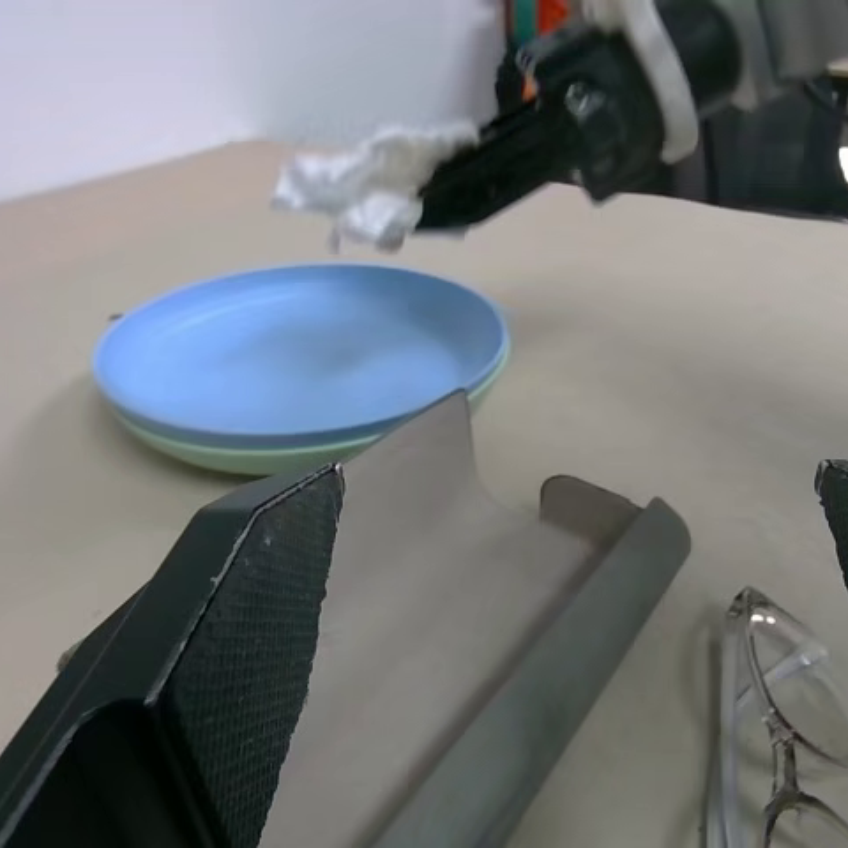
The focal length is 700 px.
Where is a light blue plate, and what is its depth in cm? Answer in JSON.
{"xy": [302, 354], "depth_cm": 35.5}
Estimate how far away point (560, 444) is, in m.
0.31
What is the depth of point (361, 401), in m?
0.32
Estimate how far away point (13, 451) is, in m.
0.29
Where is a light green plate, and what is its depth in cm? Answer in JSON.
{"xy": [251, 463], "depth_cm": 25.5}
